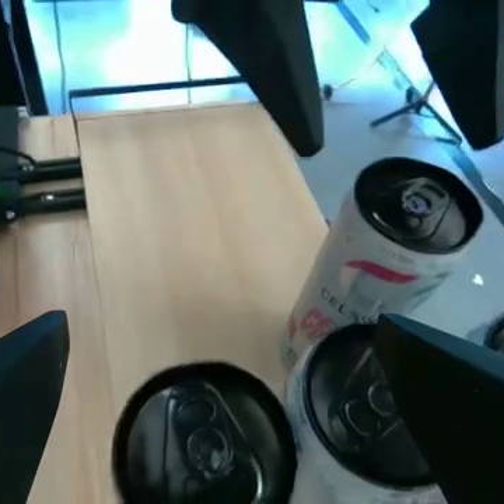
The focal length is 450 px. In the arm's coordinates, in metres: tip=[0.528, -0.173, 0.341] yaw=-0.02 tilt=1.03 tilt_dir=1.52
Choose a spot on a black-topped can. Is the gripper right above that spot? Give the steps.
Black-topped can: pixel (205, 450)
Where the gripper would land: (217, 390)
Offset right in the image ≈ -0.004 m
Offset up in the image ≈ -0.017 m
Image right, in the arm's axes = (cos(yaw), sin(yaw)) = (cos(-0.02), sin(-0.02)) = (1.000, -0.020)
Image up, in the arm's axes = (-sin(yaw), cos(yaw)) = (0.020, 1.000)
Move = offset right · image right + offset up · image up = -0.004 · (1.000, -0.020) + (-0.017) · (0.020, 1.000) = (-0.004, -0.017) m
Goal = tip + move = (0.528, -0.173) + (-0.004, -0.017) = (0.524, -0.190) m
Distance to move = √((-0.004)² + (-0.017)²) = 0.017 m
Lined up (within 0.02 m)? 0.017 < 0.02, so yes
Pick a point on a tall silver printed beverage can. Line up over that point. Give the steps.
Tall silver printed beverage can: pixel (410, 216)
Where the gripper would land: (217, 390)
Offset right in the image ≈ 0.084 m
Offset up in the image ≈ 0.076 m
Image right, in the arm's axes = (cos(yaw), sin(yaw)) = (cos(-0.02), sin(-0.02)) = (1.000, -0.020)
Image up, in the arm's axes = (-sin(yaw), cos(yaw)) = (0.020, 1.000)
Move = offset right · image right + offset up · image up = 0.084 · (1.000, -0.020) + 0.076 · (0.020, 1.000) = (0.086, 0.074) m
Goal = tip + move = (0.528, -0.173) + (0.086, 0.074) = (0.614, -0.099) m
Distance to move = √(0.086² + 0.074²) = 0.113 m
Already lined up (within 0.02 m)? 0.113 ≥ 0.02, so no
